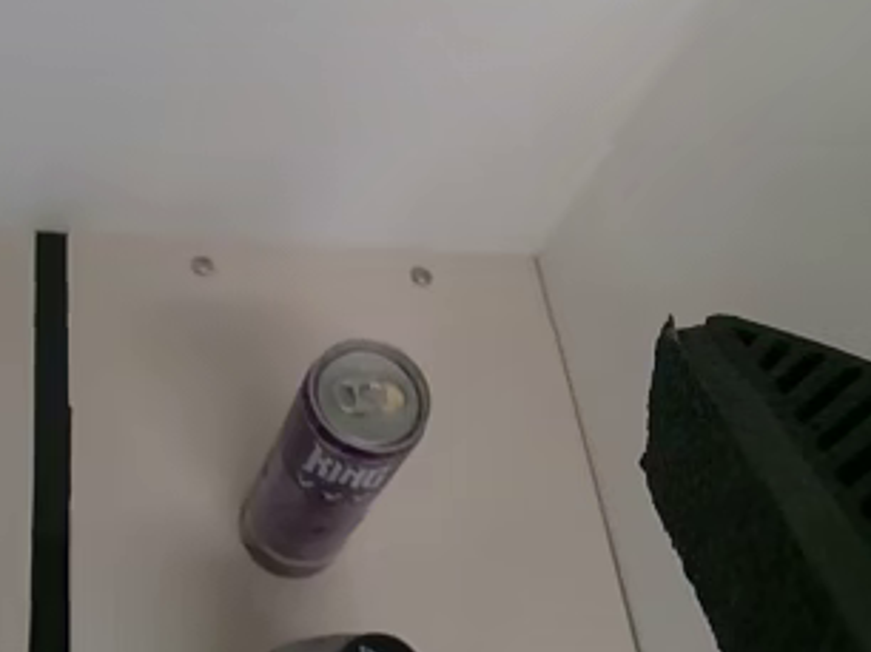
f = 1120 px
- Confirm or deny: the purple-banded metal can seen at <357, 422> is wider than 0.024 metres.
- Yes.
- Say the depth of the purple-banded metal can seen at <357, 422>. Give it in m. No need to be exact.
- The depth is 0.47 metres.
